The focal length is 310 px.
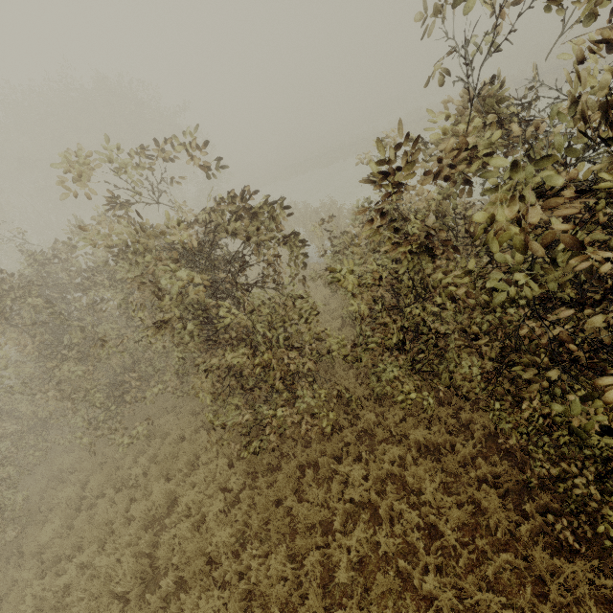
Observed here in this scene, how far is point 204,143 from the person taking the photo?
4359mm

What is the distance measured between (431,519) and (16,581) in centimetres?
1051

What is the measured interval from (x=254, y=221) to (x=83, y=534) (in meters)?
8.89

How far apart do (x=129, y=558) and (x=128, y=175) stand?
800 cm

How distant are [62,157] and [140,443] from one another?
8.97 meters

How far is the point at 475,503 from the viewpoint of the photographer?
5605 millimetres

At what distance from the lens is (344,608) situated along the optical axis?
515 centimetres

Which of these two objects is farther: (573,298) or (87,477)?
(87,477)

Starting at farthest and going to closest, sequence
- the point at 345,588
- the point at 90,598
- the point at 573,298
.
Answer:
the point at 90,598, the point at 345,588, the point at 573,298

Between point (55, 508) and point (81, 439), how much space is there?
2.78m

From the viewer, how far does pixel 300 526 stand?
6.02 meters

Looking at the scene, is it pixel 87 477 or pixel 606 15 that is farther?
pixel 606 15

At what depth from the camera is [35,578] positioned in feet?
25.2

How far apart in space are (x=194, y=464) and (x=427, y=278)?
820 centimetres

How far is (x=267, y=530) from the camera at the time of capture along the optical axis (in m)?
6.62

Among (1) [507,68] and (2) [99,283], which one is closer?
(2) [99,283]

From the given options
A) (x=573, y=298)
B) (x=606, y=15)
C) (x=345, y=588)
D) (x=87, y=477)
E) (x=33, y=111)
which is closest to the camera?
(x=573, y=298)

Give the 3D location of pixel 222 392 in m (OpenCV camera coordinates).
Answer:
(-1.72, 1.76, 6.29)

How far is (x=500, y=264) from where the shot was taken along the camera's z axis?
3.31 metres

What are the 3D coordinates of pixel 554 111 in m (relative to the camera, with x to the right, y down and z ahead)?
(1.77, -1.39, 2.19)

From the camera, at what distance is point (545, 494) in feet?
16.2

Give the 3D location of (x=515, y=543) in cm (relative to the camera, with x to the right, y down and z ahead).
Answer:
(340, 385, 498)

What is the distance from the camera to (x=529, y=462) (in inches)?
226
